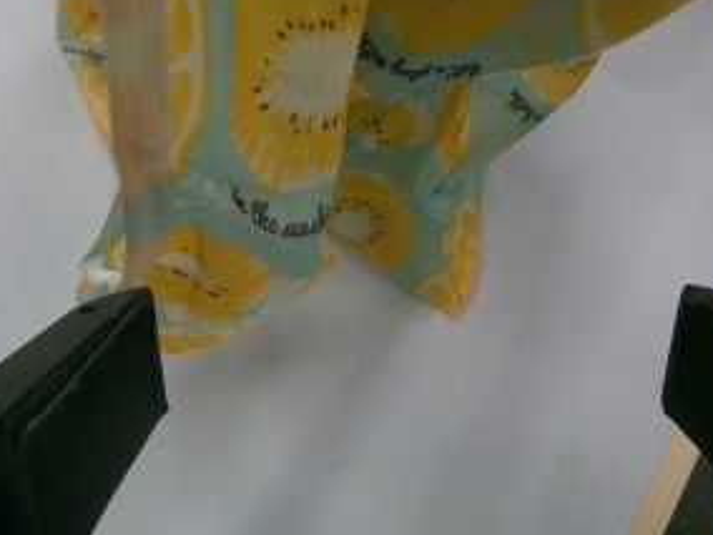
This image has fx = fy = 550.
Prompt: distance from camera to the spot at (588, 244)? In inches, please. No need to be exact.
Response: It's about 10 in away.

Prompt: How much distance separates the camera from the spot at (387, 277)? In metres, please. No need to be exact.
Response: Its depth is about 0.23 m.

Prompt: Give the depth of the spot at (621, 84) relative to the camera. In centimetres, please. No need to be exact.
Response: Somewhere near 30 cm.

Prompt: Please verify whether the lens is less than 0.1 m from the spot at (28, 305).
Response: no

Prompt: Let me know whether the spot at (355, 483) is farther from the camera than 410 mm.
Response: no

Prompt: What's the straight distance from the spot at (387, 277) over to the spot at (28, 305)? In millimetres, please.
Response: They're about 142 mm apart.

